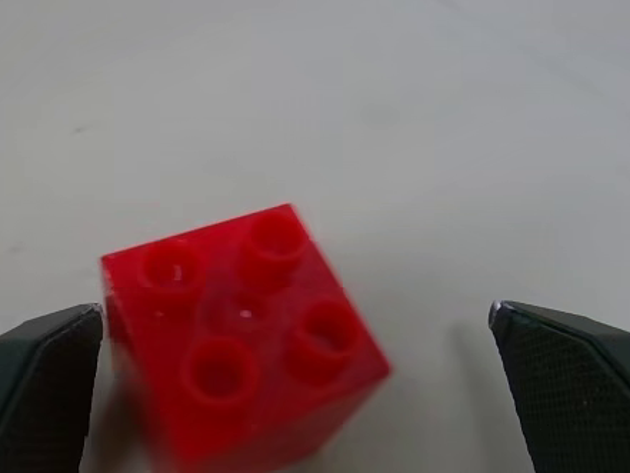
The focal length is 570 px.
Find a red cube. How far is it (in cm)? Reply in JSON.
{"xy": [246, 349], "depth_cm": 7.6}
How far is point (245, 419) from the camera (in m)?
0.073
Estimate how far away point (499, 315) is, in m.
0.096
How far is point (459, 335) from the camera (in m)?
0.108
